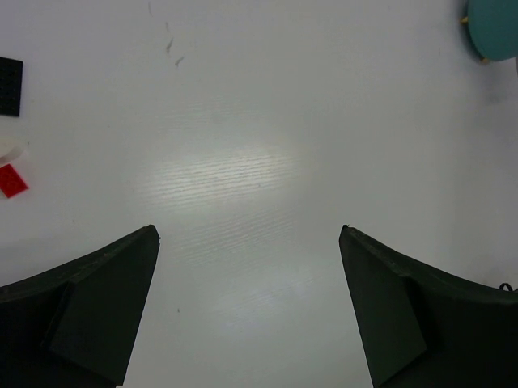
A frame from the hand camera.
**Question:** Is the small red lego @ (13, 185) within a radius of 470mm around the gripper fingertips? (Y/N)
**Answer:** Y

